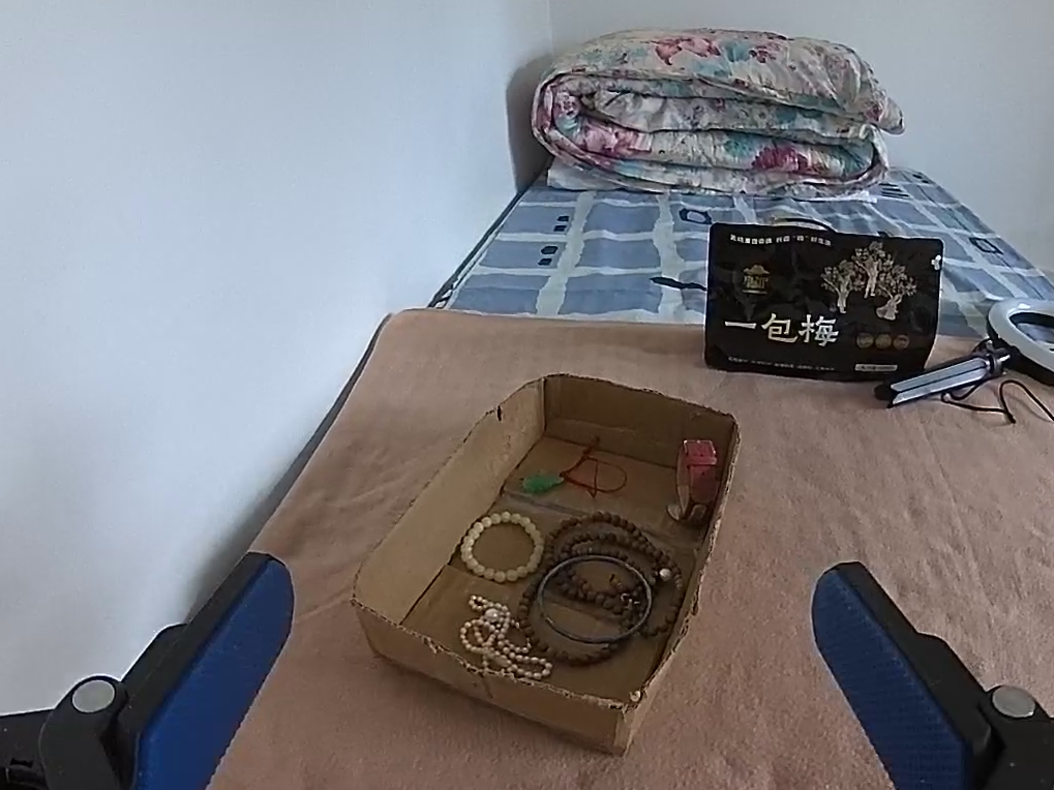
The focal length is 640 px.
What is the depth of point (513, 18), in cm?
114.7
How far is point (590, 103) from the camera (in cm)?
116.2
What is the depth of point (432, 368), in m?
0.641
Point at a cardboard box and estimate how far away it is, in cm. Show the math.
Pixel: (415, 586)
Opposite edges: (427, 486), (696, 595)
Apparent span = √((696 - 427)² + (595 - 486)²) = 290 px
Real span ≈ 19.0 cm
Depth = focal length × real span / apparent span = 640 × 19.0 / 290 = 41.9 cm
